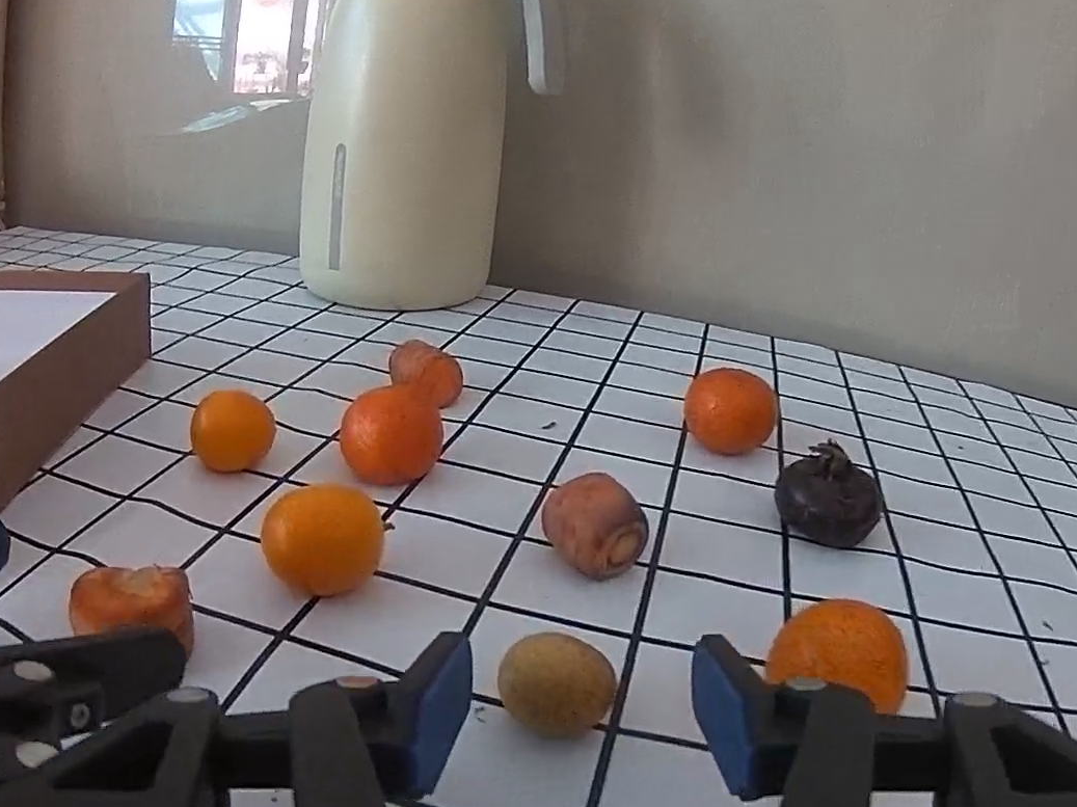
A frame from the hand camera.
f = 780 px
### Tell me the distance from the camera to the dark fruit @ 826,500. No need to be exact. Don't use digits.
Twenty-nine centimetres.

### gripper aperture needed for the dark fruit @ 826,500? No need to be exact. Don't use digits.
Four centimetres.

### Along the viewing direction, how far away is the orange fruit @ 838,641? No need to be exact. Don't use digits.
Nineteen centimetres.

